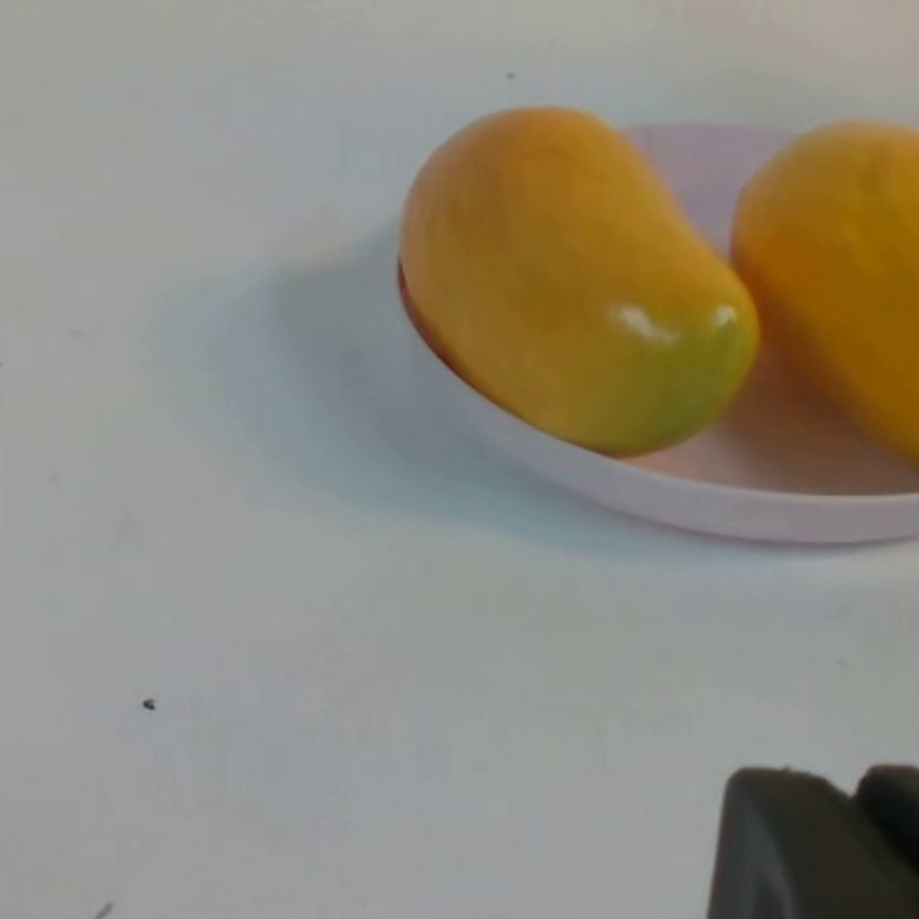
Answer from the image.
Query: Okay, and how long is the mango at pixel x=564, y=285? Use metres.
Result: Probably 0.092 metres.
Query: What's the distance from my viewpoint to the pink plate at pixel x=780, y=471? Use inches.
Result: It's about 13.1 inches away.
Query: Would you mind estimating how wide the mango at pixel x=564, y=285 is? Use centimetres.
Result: Probably around 5.9 centimetres.
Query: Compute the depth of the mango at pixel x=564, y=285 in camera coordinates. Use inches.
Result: Close to 11.8 inches.
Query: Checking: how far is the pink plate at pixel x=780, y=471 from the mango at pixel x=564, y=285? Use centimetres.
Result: The distance is about 7.5 centimetres.
